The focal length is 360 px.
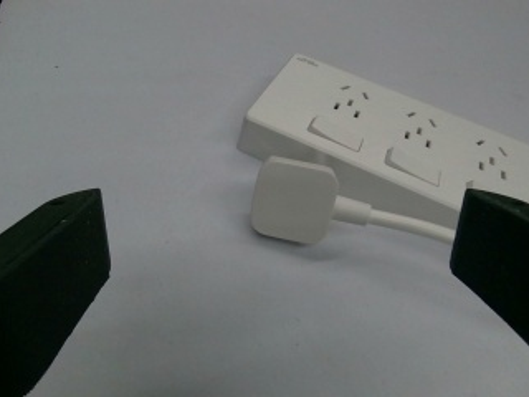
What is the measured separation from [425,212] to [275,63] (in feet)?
0.544

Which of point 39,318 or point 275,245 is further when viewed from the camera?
point 275,245

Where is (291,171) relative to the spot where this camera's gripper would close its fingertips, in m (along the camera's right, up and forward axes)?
(0.005, 0.014, 0.049)

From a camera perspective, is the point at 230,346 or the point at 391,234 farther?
the point at 391,234

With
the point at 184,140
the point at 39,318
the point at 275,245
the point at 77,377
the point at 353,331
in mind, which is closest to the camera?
the point at 39,318

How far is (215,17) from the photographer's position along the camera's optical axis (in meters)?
0.314

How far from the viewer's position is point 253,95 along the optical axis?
0.828 feet

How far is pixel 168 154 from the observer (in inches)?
7.97

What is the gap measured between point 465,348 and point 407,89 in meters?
0.202

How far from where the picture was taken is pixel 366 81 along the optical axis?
0.794ft

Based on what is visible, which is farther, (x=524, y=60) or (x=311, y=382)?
(x=524, y=60)

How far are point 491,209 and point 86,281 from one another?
9.4cm

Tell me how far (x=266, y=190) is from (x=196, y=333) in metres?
0.068

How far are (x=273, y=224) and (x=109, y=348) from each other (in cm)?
8.5

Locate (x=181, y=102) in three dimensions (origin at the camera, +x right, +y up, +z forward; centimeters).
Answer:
(-5.5, 6.3, 23.3)

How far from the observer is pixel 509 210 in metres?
0.080

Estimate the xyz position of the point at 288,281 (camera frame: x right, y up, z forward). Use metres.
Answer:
(0.011, -0.039, 0.167)

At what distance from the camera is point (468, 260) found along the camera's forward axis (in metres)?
0.090

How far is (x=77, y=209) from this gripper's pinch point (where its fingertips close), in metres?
0.059

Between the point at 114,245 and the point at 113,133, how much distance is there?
0.076 metres

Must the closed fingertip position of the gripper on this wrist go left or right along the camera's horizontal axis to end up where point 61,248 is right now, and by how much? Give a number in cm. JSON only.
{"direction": "left", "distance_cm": 4.8}

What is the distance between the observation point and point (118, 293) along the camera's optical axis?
148 millimetres

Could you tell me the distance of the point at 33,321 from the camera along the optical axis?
0.063 m

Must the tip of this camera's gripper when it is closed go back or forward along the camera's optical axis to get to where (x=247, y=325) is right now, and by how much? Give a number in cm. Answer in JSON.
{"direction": "forward", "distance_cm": 3.9}

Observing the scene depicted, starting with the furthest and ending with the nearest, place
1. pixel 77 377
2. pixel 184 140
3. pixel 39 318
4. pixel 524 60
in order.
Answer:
1. pixel 524 60
2. pixel 184 140
3. pixel 77 377
4. pixel 39 318

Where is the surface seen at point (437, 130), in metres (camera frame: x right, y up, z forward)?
(0.106, 0.042, 0.221)

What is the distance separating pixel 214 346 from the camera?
5.62 inches
